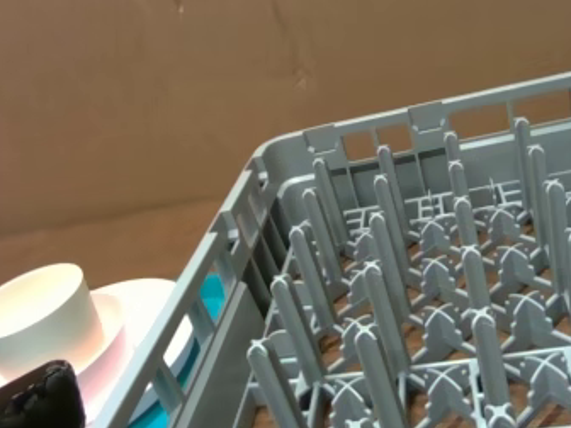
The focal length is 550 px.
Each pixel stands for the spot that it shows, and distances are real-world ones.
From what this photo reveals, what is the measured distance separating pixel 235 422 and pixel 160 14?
1.444ft

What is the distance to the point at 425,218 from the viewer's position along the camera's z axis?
1.518ft

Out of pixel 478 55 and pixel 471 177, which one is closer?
pixel 471 177

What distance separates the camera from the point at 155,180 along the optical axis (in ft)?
2.336

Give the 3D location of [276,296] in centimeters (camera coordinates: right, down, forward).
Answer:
(-0.5, 4.8, 33.1)

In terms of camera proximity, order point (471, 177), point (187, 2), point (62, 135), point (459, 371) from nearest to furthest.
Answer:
1. point (459, 371)
2. point (471, 177)
3. point (187, 2)
4. point (62, 135)

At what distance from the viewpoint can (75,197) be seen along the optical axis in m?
0.759

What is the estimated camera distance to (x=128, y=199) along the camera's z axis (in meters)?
0.739

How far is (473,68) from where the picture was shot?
1.784 feet

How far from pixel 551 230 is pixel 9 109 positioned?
0.651m

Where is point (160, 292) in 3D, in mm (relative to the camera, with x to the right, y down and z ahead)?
(-105, 67, 487)

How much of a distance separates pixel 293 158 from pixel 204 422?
0.822ft

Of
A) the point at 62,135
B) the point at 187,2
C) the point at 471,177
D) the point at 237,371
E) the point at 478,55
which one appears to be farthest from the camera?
the point at 62,135

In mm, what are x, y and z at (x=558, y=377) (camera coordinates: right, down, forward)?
(138, 83, 269)

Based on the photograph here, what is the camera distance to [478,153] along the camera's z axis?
45.3 cm

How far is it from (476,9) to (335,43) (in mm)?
145

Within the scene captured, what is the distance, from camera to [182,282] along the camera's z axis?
1.047ft

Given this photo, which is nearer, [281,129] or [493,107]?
[493,107]

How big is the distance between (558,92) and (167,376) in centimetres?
36.5

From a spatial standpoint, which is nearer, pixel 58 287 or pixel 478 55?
pixel 58 287

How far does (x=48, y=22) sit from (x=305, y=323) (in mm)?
496

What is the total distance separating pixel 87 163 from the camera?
726 mm

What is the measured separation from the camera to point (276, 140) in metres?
0.488
